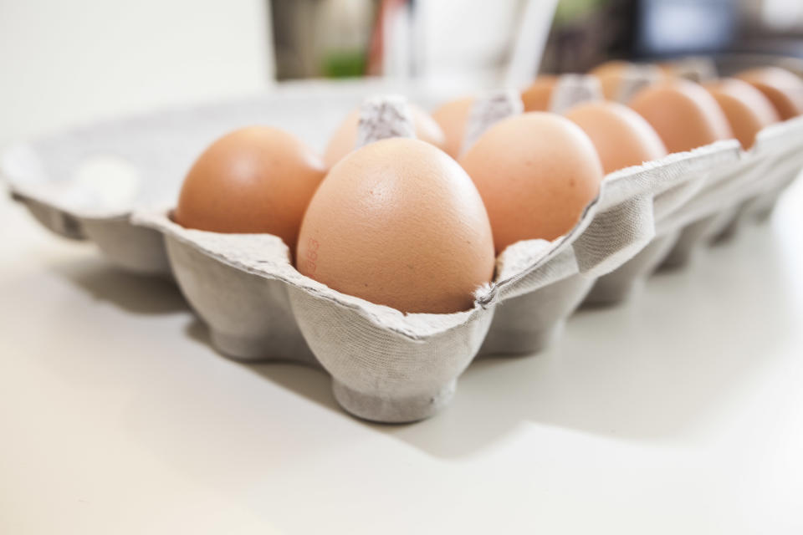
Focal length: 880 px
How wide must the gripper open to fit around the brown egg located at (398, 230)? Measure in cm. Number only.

4.4

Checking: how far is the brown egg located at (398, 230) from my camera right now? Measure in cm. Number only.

19.9

